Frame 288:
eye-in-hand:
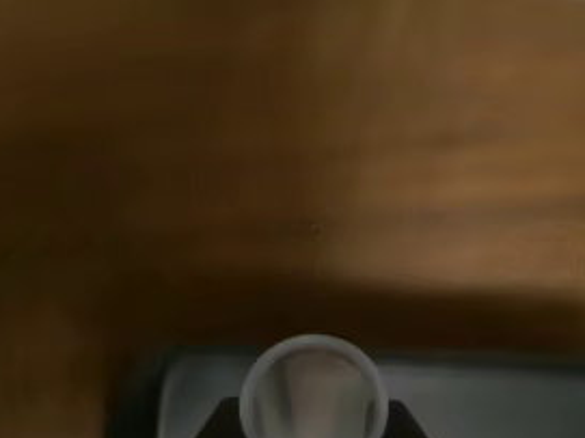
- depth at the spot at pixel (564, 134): 10 in
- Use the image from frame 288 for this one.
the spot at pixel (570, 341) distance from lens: 10 in
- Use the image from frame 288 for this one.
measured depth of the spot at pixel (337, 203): 10 in
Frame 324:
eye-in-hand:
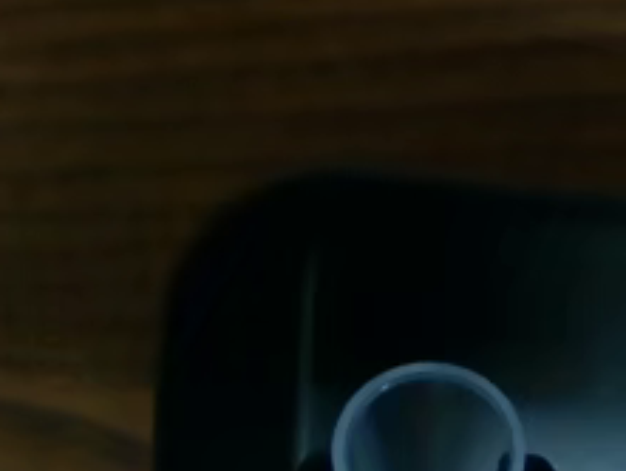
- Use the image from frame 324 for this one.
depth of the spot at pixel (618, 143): 6 in
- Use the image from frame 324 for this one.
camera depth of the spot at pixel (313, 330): 6 in
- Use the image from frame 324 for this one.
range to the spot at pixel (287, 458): 6 in
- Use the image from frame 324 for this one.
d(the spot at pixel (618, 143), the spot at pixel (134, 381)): 4 in
